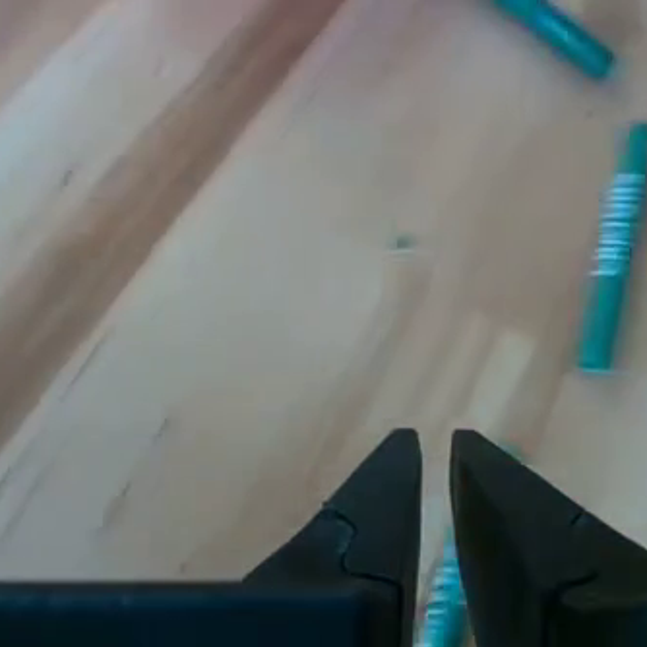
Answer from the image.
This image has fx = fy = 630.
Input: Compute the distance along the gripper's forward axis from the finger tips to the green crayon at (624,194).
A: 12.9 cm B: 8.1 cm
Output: B
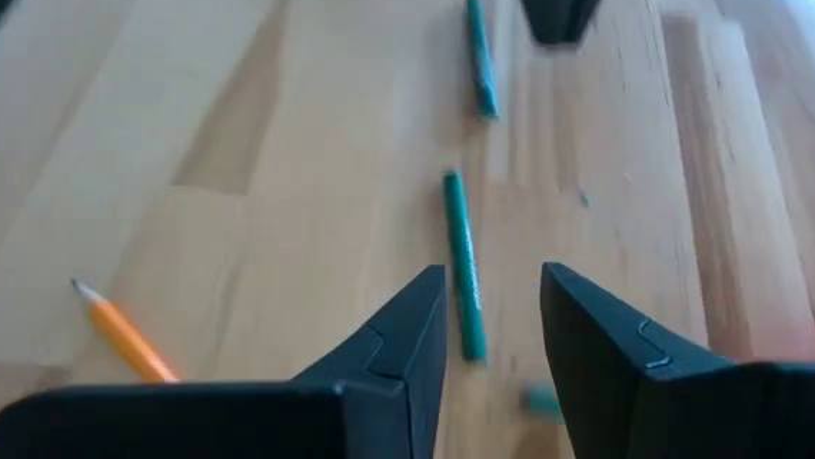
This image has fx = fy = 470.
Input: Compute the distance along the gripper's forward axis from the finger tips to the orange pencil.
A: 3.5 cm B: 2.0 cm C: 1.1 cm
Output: A
